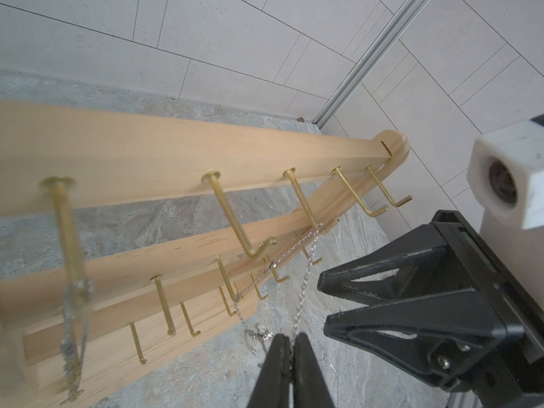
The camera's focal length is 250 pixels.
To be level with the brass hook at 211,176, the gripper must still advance 0.7 inches.
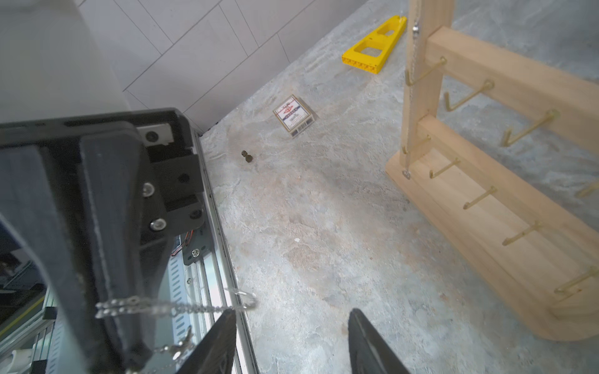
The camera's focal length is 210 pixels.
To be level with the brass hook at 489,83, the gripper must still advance 4.0 inches.
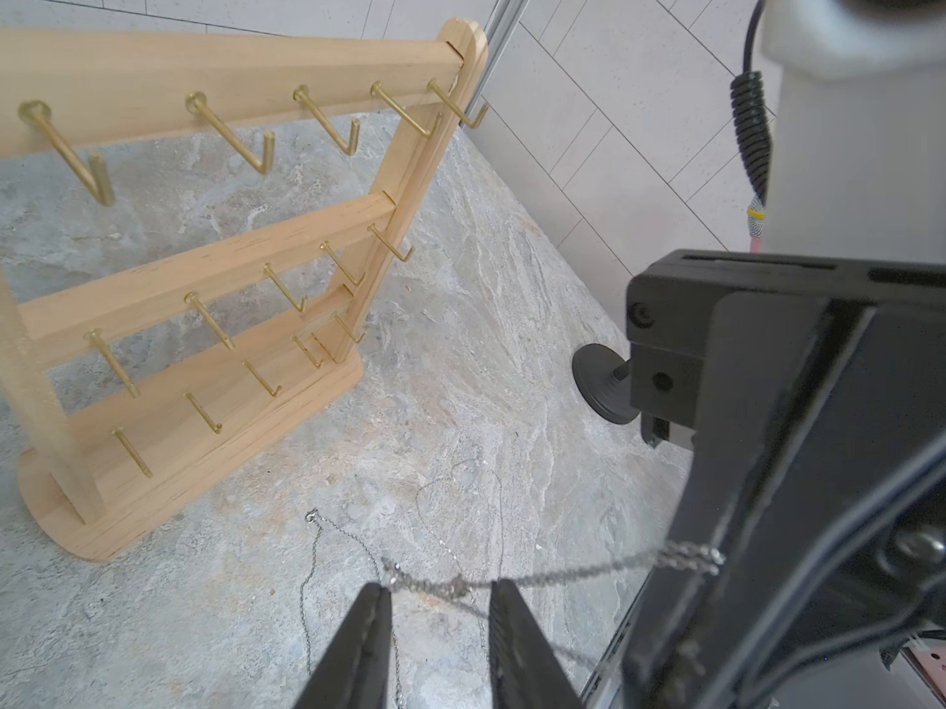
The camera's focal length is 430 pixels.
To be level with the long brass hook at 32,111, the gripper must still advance 2.0 inches.
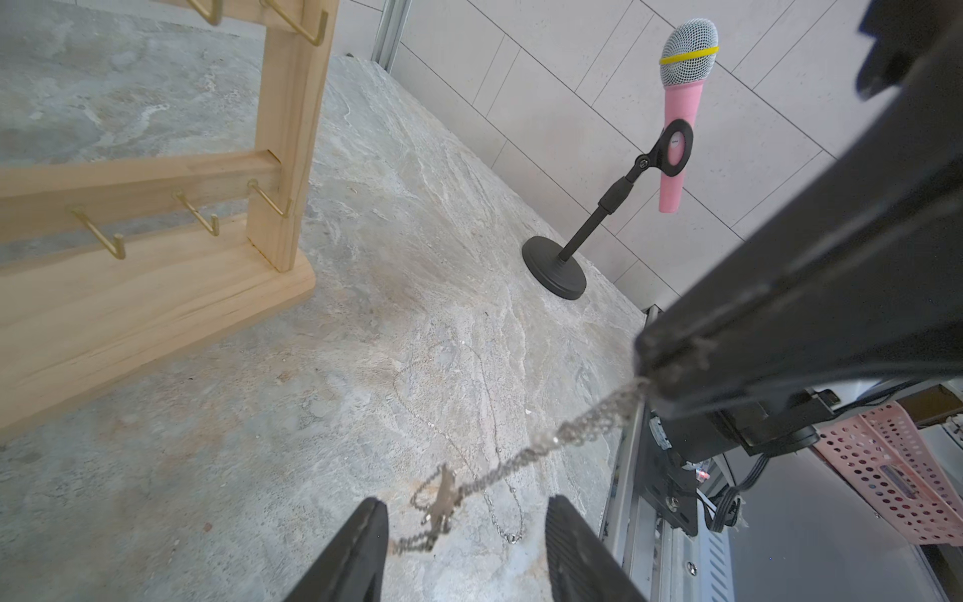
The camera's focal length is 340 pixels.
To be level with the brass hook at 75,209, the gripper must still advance 3.4 inches.
